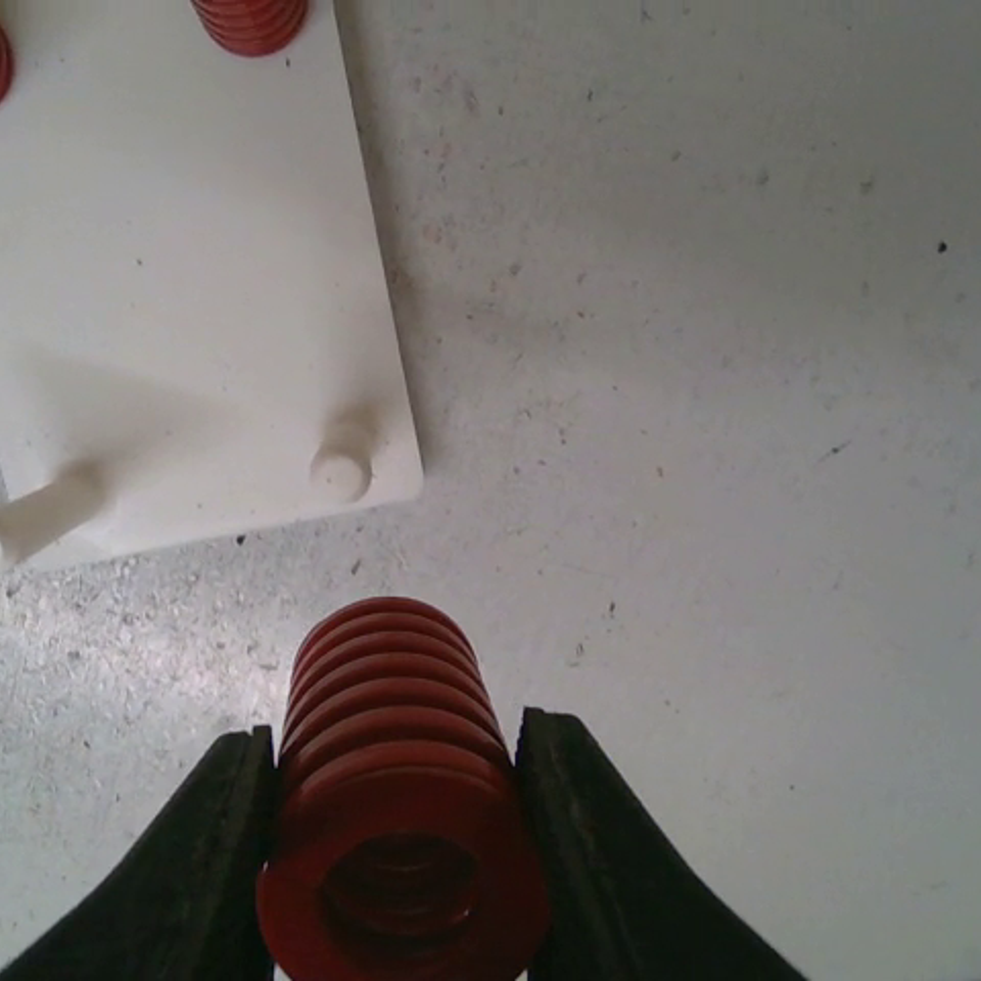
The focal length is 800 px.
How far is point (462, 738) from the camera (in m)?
0.091
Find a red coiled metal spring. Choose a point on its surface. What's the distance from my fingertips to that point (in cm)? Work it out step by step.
Where the fingertips would meet: at (386, 761), depth: about 9.6 cm
Red coiled metal spring: at (405, 873), depth: about 9.0 cm
Ahead = object depth - fingertip depth = 9.0 - 9.6 = -0.6 cm
Right of the fingertips: about 0.2 cm
Down from the fingertips: about 1.1 cm
Total distance = sqrt(ahead^2 + right^2 + down^2) = sqrt((-0.6)^2 + 0.2^2 + 1.1^2) = 1.3 cm
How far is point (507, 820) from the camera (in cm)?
8.3
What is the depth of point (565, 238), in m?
0.235
